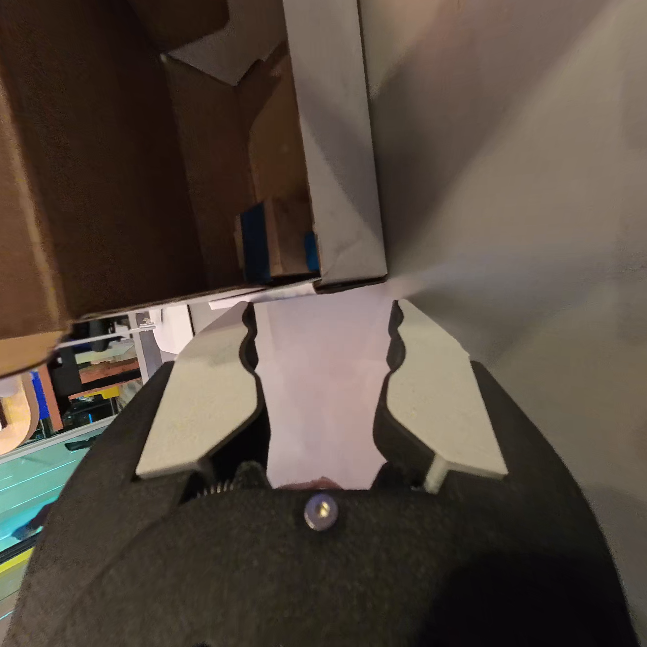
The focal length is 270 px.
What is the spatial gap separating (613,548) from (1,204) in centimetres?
23.0

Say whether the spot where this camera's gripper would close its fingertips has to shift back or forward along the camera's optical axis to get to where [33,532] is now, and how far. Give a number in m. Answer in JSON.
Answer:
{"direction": "forward", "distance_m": 3.307}

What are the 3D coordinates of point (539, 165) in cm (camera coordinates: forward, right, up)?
(9.6, 7.7, 5.6)

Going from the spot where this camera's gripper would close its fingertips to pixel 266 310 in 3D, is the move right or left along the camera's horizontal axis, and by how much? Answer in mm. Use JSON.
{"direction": "left", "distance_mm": 48}

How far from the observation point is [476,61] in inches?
4.04

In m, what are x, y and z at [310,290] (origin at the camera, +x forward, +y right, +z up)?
(0.113, -0.005, 0.014)

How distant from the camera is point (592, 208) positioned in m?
0.090

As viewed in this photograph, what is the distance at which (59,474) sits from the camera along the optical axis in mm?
4097

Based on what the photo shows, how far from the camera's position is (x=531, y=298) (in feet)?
0.345

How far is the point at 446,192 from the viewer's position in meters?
0.118

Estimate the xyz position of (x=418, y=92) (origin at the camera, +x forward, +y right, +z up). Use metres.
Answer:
(0.119, 0.041, 0.101)

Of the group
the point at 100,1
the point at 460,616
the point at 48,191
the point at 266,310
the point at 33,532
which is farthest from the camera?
the point at 33,532

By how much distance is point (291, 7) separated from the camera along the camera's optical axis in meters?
0.098

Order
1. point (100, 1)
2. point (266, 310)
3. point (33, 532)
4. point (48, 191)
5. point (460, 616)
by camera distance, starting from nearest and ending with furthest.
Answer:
point (460, 616) → point (48, 191) → point (100, 1) → point (266, 310) → point (33, 532)

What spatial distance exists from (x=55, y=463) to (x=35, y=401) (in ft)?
18.493

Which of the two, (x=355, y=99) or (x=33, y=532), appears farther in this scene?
(x=33, y=532)

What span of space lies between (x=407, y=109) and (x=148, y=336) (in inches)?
21.24

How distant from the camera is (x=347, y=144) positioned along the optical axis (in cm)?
12.1

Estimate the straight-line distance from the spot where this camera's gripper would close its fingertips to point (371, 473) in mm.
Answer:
121

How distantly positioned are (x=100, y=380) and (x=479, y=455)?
217.6 cm

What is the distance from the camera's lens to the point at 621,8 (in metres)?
0.078

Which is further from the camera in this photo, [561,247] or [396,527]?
[561,247]

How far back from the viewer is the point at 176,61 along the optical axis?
0.157 meters

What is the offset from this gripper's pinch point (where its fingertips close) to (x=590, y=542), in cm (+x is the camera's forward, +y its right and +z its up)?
(-9.4, 4.8, -5.0)

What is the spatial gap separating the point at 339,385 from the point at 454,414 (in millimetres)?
119

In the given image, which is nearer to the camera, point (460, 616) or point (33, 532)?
point (460, 616)

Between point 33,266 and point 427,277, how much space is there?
0.144 metres
